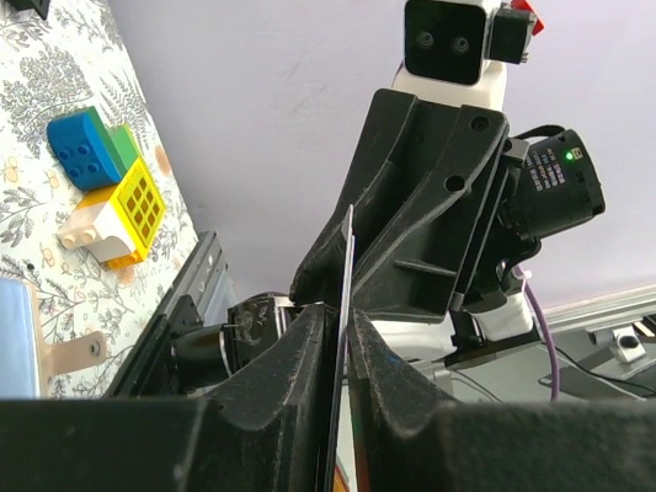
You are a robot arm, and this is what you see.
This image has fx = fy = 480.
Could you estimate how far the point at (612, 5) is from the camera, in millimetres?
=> Around 612 millimetres
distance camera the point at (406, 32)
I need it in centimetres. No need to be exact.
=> Around 24 centimetres
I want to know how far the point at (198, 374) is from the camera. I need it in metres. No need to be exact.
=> Around 0.49 metres
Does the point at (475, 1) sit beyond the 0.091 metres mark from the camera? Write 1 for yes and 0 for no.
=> 1
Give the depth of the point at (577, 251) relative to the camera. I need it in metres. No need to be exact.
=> Around 0.79 metres
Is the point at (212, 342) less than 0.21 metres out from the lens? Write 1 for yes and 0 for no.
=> 0
